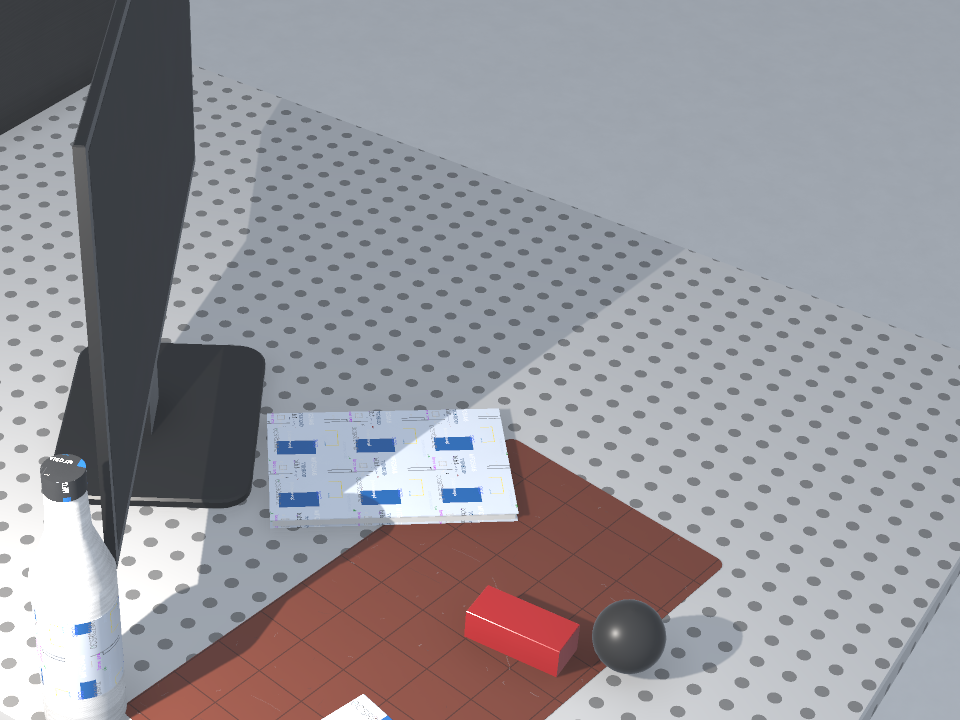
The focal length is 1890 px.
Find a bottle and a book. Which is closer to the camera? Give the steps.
Bottle: pixel (75, 603), depth ≈ 129.1 cm
Book: pixel (388, 468), depth ≈ 161.9 cm
Comparison: 129.1 < 161.9
Closer to the camera: bottle
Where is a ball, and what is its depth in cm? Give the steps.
Pixel: (629, 636)
Edge pixels: (629, 599), (629, 673)
Span in pixels = 673 - 599 = 74 px
Real span ≈ 5.6 cm
Depth = focal length × real span / span in pixels = 1890 × 5.6 / 74 = 143.0 cm
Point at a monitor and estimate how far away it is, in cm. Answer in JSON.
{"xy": [133, 288], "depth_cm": 140.7}
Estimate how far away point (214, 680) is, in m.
1.424
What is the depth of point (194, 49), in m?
4.184
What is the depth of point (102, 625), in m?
1.316
